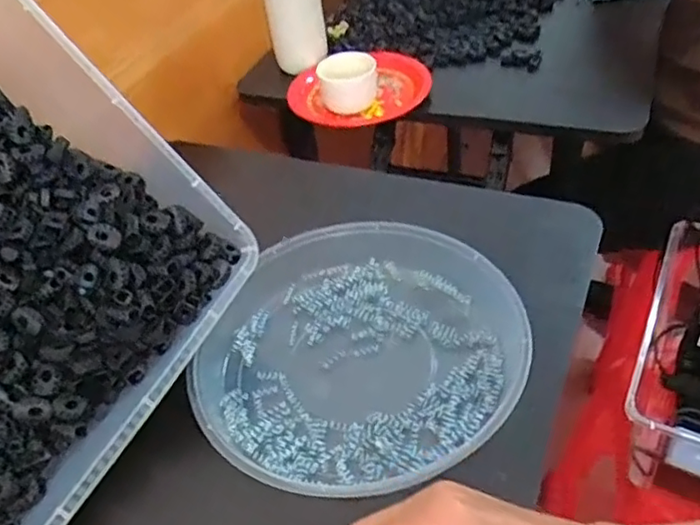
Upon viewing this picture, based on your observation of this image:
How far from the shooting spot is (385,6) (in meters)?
0.87

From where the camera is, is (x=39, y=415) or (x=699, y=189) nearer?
(x=39, y=415)

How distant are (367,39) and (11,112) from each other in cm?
50.5

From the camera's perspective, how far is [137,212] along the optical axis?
448 millimetres

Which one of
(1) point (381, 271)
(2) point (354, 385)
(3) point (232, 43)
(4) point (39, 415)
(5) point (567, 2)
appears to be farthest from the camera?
(5) point (567, 2)

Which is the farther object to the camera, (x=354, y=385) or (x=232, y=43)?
(x=232, y=43)

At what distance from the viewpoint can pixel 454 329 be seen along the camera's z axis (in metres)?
0.48

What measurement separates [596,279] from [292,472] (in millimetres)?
1240

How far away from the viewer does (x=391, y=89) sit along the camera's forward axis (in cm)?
77.7

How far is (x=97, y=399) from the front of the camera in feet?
1.36

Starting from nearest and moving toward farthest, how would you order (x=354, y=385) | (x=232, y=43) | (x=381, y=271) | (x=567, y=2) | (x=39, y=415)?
1. (x=39, y=415)
2. (x=354, y=385)
3. (x=381, y=271)
4. (x=232, y=43)
5. (x=567, y=2)

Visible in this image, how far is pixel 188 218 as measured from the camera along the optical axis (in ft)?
1.52

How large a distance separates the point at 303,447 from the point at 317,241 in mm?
184

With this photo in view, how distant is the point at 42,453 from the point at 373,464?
20.5cm

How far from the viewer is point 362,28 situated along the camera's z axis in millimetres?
847

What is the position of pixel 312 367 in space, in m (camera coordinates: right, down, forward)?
(-0.028, 0.078, 0.473)

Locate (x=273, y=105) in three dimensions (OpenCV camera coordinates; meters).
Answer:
(-0.100, -0.205, 0.826)

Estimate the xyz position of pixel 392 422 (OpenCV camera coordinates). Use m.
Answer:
(0.029, 0.108, 0.428)

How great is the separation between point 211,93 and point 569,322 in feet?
1.98

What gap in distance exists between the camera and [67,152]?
46.1 centimetres

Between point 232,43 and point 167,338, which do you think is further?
point 232,43

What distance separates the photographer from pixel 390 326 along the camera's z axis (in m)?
0.49

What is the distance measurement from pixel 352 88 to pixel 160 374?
0.44 metres
